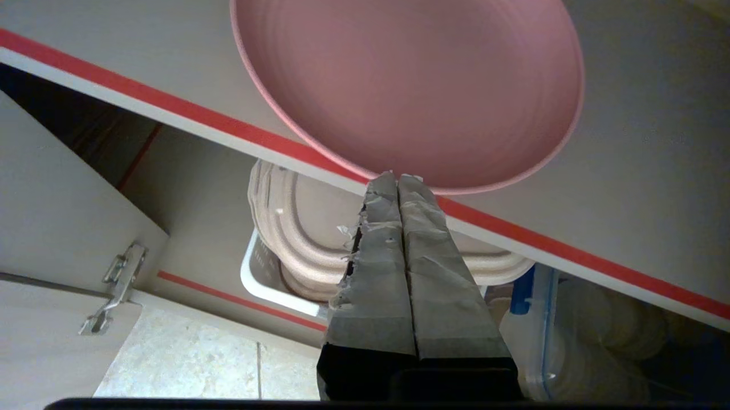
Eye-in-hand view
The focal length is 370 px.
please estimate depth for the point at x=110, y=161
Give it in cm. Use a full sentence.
From the viewpoint of this photo, the point at x=110, y=161 is 56.1 cm away.

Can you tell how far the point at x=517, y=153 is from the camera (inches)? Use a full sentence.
In this image, the depth of the point at x=517, y=153 is roughly 7.9 in.

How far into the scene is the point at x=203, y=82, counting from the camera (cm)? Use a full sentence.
Measured from the camera, the point at x=203, y=82 is 18.3 cm away.

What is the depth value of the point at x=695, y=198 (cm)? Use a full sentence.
The point at x=695, y=198 has a depth from the camera of 24.2 cm.

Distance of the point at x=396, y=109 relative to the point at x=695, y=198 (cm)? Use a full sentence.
The 3D distance between the point at x=695, y=198 and the point at x=396, y=109 comes to 21.0 cm.

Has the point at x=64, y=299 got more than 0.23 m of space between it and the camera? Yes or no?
Yes

